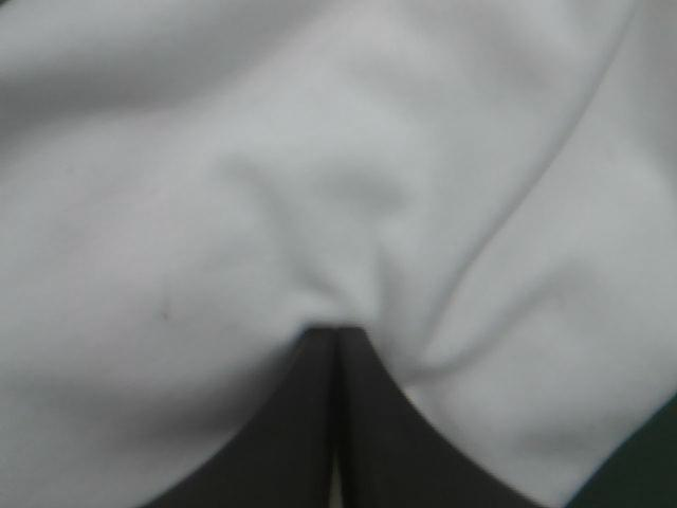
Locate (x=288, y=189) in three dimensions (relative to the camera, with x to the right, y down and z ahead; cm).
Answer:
(-1.0, -0.8, 11.5)

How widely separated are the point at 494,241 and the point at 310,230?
0.158 ft

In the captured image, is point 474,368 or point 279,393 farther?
point 474,368

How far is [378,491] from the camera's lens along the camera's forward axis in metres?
0.061

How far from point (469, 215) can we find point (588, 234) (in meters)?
0.034

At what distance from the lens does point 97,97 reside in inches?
4.24

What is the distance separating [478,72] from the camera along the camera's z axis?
0.428ft

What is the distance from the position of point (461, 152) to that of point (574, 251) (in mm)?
39

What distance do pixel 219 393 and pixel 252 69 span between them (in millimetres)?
71

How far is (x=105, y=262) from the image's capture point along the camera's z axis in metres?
0.107

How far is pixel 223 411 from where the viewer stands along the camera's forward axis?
4.46 inches

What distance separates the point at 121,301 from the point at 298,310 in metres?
0.037

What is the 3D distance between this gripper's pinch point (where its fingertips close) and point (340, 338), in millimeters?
13

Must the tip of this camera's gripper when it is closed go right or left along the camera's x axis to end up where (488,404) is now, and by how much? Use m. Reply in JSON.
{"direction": "right", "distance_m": 0.035}

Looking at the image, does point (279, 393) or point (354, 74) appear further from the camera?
point (354, 74)

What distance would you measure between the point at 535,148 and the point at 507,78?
0.74 inches

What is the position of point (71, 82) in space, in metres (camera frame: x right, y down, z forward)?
(-0.052, -0.029, 0.105)

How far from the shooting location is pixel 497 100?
0.132 m

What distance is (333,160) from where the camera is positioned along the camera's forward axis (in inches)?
4.64

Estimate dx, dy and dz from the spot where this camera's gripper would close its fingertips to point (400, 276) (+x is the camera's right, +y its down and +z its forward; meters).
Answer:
(0.014, -0.020, 0.001)

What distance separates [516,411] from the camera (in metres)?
0.127

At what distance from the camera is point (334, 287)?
11.8cm

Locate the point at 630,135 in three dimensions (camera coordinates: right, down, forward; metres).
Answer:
(0.080, -0.025, 0.143)
